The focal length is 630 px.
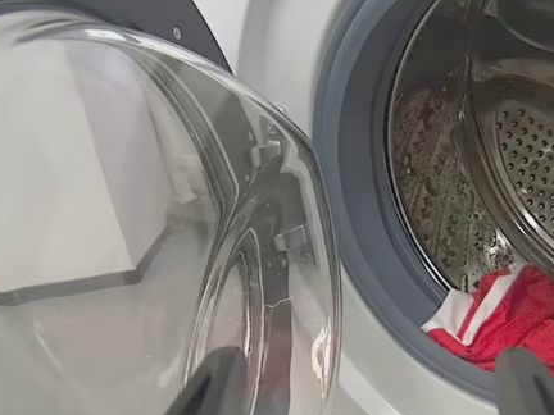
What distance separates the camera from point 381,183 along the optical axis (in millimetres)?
568

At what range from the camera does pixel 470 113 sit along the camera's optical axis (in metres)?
0.834

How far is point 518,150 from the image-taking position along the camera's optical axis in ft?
2.659

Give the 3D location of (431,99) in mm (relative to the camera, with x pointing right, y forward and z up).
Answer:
(188, 779, 131)

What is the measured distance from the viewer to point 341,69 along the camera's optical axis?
48.5cm

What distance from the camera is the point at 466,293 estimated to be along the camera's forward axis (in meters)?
0.545

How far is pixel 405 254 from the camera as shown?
57.1 cm

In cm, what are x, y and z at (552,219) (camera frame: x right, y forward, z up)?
(35.7, 79.3, -1.3)

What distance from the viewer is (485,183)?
84.4 cm

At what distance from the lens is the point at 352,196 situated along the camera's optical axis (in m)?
0.532

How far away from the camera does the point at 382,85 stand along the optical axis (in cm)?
53.3
